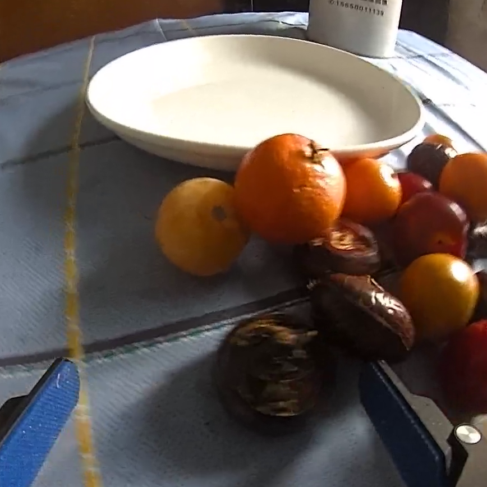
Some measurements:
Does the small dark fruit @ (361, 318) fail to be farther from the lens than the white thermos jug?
Yes
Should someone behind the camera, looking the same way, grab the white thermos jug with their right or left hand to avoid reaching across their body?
Right
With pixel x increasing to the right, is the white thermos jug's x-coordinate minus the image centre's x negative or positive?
Positive
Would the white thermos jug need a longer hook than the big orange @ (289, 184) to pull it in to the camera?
Yes
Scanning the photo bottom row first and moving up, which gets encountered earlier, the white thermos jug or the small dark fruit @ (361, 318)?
The small dark fruit
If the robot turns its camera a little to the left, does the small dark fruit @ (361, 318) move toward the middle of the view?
No
